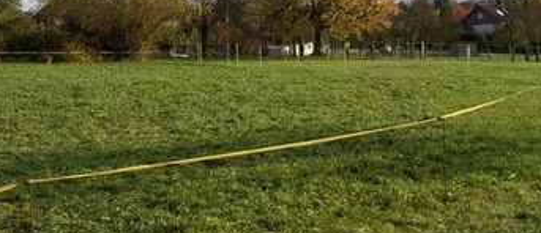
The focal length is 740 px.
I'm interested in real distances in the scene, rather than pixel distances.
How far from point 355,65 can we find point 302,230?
33698 millimetres

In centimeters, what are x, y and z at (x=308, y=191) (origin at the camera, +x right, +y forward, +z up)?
(51, 1002, -102)

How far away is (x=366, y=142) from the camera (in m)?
13.7

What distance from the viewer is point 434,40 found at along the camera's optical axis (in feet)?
243

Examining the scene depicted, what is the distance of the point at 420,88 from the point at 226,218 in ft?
55.6

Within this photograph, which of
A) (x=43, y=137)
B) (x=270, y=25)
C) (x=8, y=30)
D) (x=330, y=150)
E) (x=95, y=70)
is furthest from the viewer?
(x=270, y=25)

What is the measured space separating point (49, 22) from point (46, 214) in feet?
127

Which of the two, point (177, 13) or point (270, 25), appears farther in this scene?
point (270, 25)

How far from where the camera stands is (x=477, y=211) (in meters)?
8.95

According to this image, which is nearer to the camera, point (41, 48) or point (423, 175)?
point (423, 175)

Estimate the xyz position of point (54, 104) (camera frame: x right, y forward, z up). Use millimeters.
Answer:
(-6064, 20634, 334)

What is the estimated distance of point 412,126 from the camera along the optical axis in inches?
605

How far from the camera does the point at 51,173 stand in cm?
1161

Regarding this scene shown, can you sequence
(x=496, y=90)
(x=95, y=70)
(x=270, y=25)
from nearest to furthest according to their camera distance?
1. (x=496, y=90)
2. (x=95, y=70)
3. (x=270, y=25)

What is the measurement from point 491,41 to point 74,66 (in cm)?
5173

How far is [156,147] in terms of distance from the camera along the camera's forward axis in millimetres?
14127

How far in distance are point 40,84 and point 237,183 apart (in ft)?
57.7

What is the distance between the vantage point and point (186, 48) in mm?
55636

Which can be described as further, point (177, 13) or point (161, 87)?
point (177, 13)

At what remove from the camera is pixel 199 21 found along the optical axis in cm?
5627

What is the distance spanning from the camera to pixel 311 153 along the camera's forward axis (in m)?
12.6

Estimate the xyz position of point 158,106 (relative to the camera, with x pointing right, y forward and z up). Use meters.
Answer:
(-3.11, 20.46, 0.29)

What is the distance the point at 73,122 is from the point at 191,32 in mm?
40189
